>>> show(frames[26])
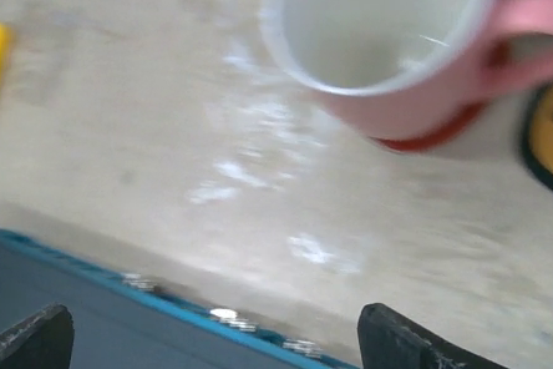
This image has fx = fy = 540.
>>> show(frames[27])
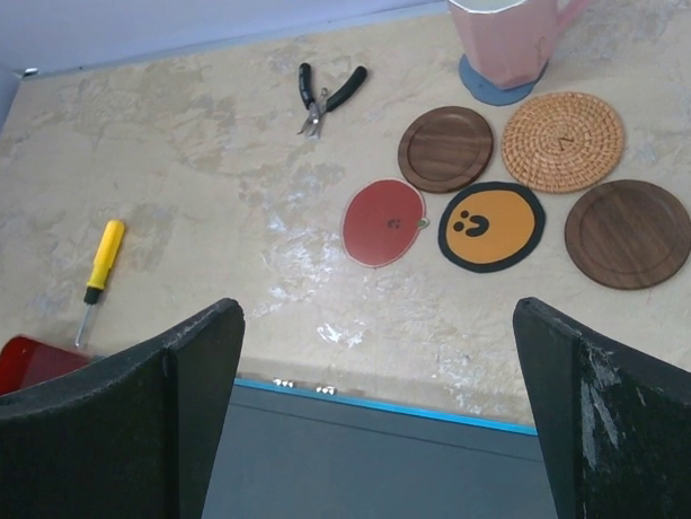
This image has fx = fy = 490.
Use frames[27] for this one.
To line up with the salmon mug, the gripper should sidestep right.
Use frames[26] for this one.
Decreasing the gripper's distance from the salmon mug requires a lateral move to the right.
